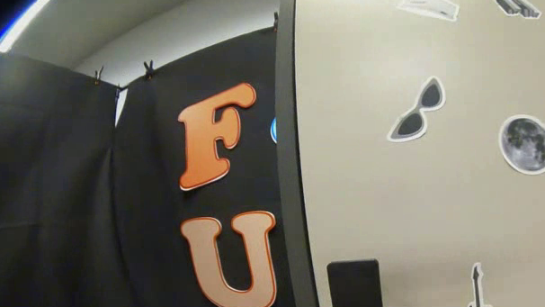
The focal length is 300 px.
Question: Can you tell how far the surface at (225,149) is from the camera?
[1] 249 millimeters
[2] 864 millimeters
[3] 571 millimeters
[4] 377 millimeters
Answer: 2

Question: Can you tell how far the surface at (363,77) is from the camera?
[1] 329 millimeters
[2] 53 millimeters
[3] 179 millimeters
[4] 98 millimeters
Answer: 3

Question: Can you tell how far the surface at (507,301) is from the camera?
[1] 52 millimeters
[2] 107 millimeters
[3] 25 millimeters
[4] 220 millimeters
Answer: 2

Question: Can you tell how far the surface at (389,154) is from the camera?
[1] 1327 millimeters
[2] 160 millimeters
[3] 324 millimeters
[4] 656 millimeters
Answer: 2

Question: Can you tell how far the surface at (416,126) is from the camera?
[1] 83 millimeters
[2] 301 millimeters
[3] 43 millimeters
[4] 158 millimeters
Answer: 4

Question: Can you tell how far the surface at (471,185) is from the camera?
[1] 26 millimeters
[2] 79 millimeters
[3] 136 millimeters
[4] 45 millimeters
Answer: 3

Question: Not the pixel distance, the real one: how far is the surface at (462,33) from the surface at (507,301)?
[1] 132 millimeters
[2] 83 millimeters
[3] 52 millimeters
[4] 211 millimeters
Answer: 4

